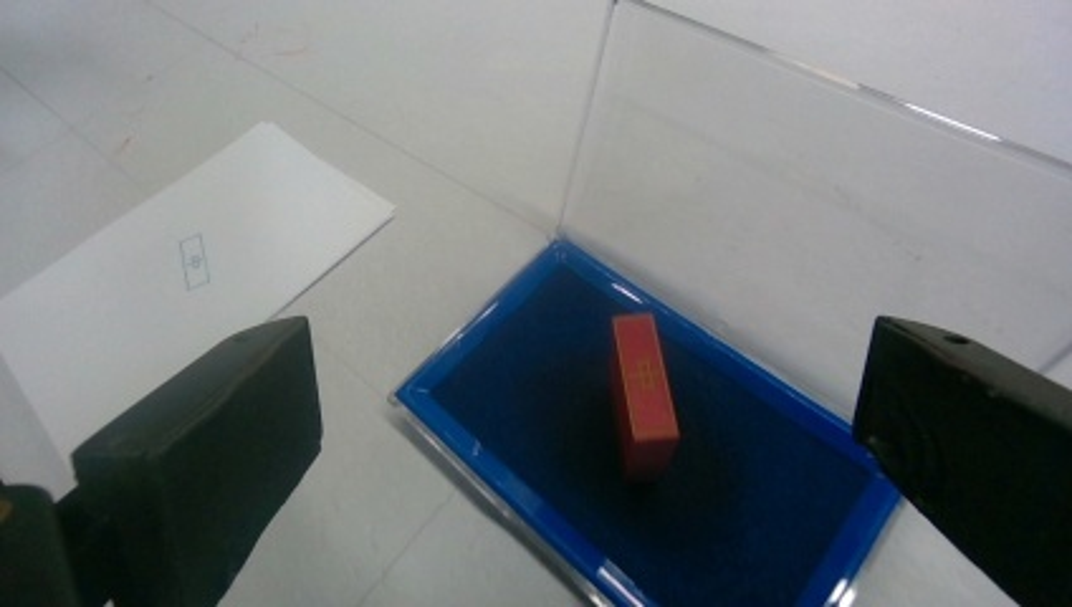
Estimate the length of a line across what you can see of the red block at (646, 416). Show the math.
Actual size: about 4.3 cm
Edge pixels: (635, 315), (653, 476)
Apparent size = sqrt((653 - 635)^2 + (476 - 315)^2) = 162 px
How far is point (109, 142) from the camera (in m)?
0.290
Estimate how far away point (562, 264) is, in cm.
20.0
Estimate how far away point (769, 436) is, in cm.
16.1
